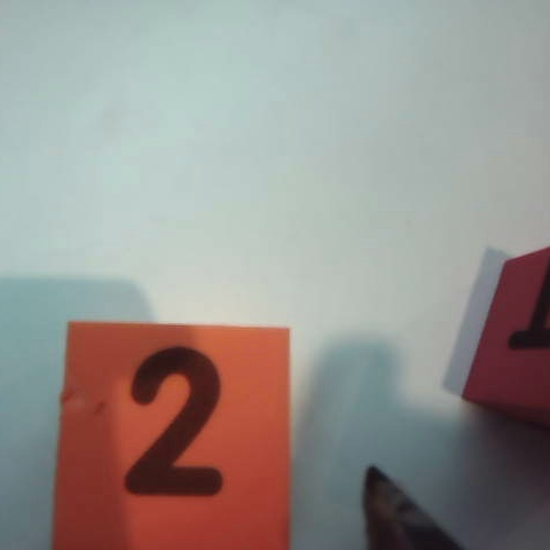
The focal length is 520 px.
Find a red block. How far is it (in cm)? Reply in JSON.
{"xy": [513, 378], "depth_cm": 14.7}
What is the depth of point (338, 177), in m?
0.179
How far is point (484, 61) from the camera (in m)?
0.190
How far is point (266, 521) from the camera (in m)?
0.110
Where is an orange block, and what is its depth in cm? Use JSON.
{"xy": [173, 453], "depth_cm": 11.2}
